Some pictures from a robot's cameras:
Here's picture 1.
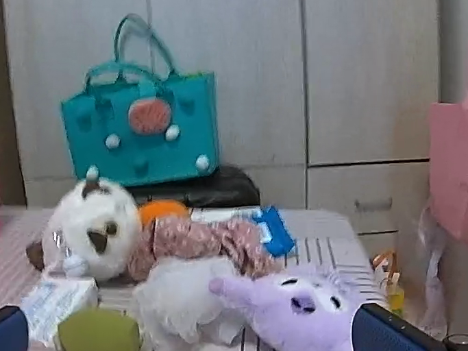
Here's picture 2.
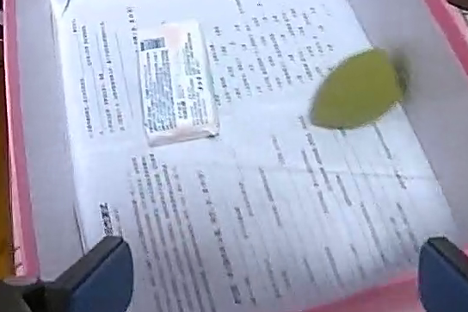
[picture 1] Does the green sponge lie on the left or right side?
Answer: Left.
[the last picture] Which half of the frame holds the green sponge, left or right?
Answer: Right.
